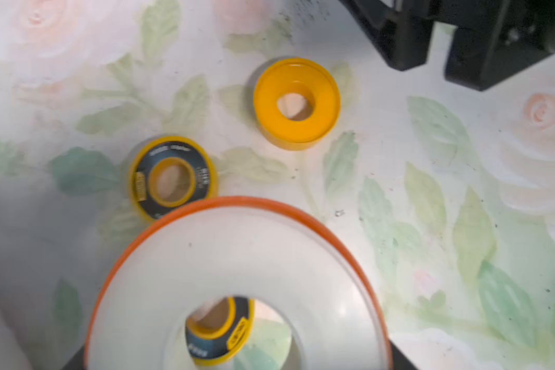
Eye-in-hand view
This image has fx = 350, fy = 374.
1. Which side should I shove the black-labelled yellow spool located at <145, 182> from, right or left, so it slides out of the frame across the closer side edge?
right
2. Would swinging the camera left bring the black-labelled yellow spool located at <145, 182> closer to the middle of the image?
yes
3. If the gripper was sweeping leftward in the camera view to line up with the plain yellow spool located at <319, 127> and stopped now, which describes its error, stopped short or overshot?
overshot
